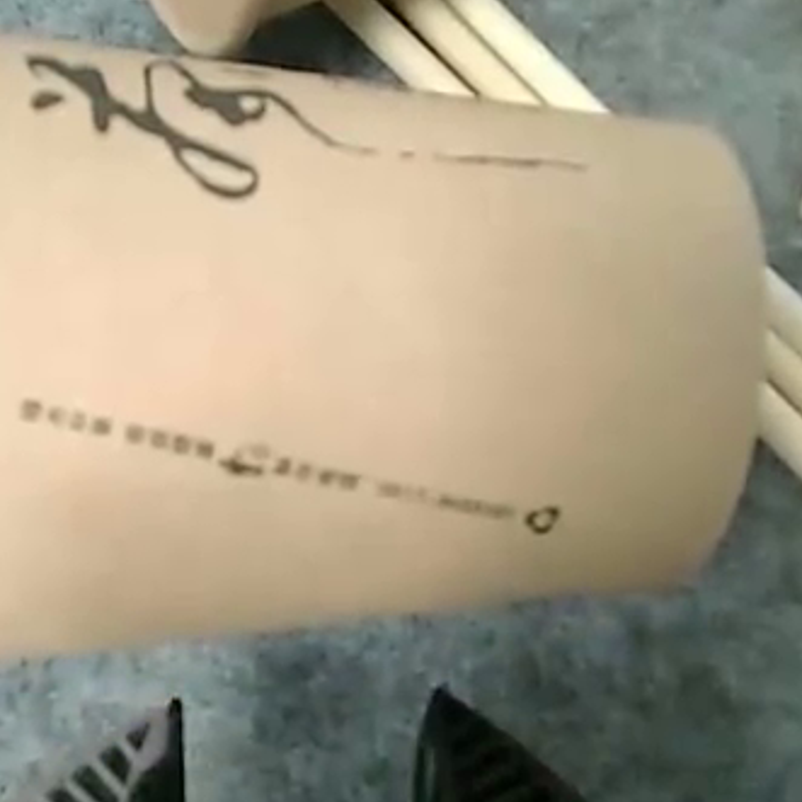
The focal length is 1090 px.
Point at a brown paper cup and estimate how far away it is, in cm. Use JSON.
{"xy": [284, 357], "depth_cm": 9.1}
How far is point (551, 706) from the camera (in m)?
0.143
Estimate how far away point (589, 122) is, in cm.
10.5
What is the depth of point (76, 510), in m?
0.093
